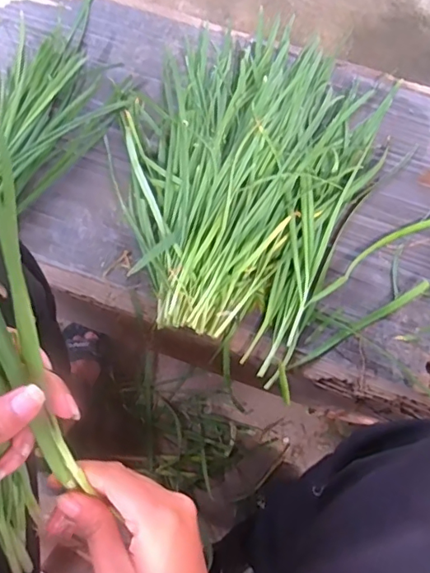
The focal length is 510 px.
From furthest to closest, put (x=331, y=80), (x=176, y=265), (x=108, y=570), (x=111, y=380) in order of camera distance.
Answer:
1. (x=111, y=380)
2. (x=331, y=80)
3. (x=176, y=265)
4. (x=108, y=570)

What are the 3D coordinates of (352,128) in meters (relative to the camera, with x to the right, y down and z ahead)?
(0.169, -0.193, 0.621)

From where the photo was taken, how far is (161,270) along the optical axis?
0.490 metres

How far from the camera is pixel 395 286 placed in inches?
21.81

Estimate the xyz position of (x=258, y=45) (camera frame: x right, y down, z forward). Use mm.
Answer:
(55, -305, 634)

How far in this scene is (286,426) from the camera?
78.7 cm

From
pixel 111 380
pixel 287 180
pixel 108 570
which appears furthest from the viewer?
pixel 111 380

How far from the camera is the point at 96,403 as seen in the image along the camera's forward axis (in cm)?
73.2

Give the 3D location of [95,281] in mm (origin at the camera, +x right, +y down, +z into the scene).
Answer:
(-122, -5, 523)

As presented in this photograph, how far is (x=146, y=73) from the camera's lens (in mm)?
630

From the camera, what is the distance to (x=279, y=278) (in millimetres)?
528

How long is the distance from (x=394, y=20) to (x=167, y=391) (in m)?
0.921

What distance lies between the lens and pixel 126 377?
76.0 centimetres

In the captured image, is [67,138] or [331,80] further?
[331,80]

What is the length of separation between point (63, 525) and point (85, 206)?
359 mm

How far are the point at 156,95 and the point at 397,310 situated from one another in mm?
378

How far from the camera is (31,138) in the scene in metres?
0.550

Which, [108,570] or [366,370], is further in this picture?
[366,370]

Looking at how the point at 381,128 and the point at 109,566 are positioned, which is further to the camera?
the point at 381,128

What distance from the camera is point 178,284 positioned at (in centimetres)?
46.8

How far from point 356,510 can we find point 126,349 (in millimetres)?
480

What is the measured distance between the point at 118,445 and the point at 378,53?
0.918 metres

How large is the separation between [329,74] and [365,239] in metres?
0.234
